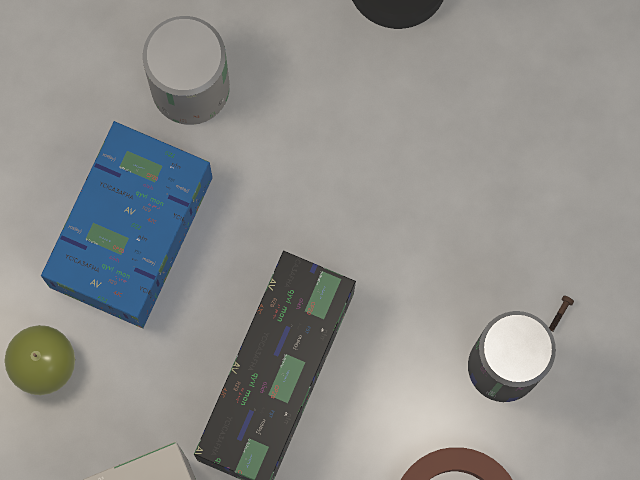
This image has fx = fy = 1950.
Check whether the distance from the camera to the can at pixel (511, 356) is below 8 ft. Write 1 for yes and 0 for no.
1

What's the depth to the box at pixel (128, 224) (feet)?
6 ft

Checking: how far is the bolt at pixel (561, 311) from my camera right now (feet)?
6 ft

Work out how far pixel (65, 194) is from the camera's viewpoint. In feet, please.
6 ft

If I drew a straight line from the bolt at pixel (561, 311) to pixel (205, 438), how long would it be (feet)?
1 ft

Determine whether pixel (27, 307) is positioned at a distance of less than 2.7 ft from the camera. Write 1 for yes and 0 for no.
0

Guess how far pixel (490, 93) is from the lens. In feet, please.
6 ft

